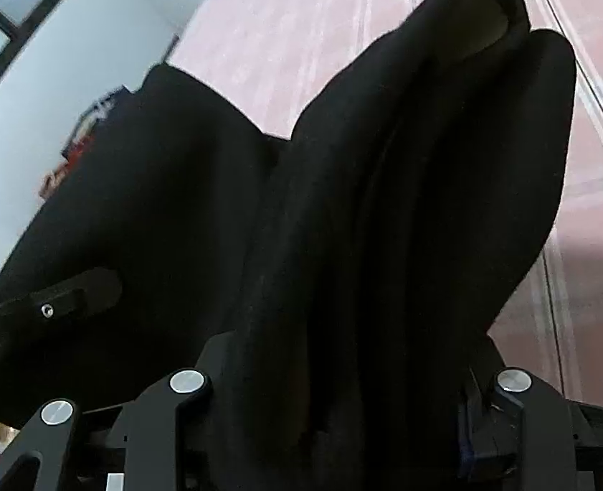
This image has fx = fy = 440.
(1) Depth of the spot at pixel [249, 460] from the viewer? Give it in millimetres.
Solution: 71 millimetres.
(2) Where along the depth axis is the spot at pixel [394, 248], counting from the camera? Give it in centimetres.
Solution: 8.4 centimetres.
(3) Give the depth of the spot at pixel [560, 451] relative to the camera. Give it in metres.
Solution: 0.057 metres.
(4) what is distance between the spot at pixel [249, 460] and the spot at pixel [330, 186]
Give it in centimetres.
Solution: 5.1 centimetres.
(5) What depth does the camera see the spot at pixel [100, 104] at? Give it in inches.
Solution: 88.5 inches.
